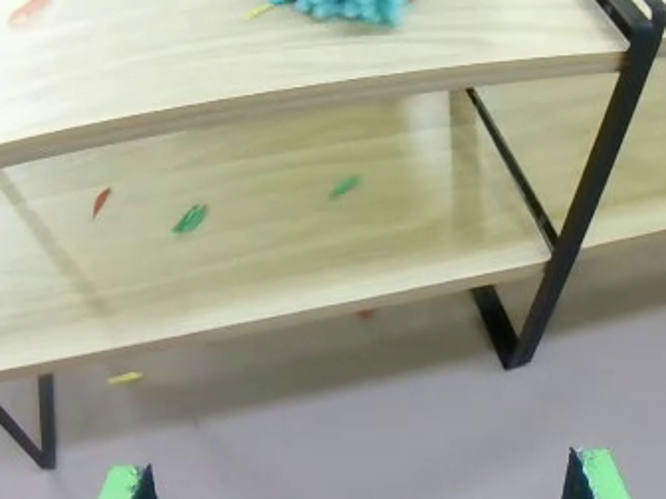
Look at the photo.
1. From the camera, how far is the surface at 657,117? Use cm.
approximately 56.7 cm
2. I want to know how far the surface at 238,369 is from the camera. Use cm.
approximately 60.6 cm
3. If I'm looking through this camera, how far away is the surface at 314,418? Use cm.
approximately 57.9 cm
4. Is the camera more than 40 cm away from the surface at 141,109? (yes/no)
no
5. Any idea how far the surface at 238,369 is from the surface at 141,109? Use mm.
approximately 345 mm
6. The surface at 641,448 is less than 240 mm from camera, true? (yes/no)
no
